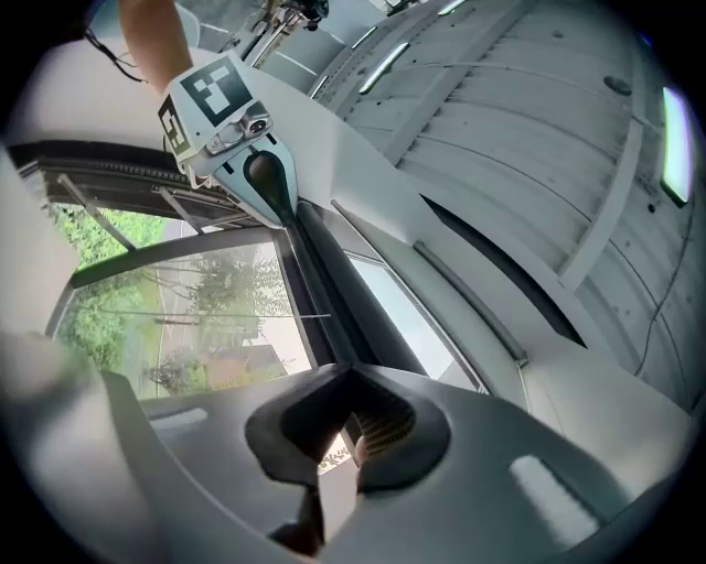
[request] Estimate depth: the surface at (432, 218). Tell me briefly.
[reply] 77.3 centimeters from the camera.
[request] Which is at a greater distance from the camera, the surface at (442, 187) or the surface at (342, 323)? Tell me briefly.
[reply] The surface at (442, 187) is more distant.
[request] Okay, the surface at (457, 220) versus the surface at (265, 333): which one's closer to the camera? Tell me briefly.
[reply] The surface at (265, 333) is the nearer one.
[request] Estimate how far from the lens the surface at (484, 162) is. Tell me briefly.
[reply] 89.3 centimeters from the camera.
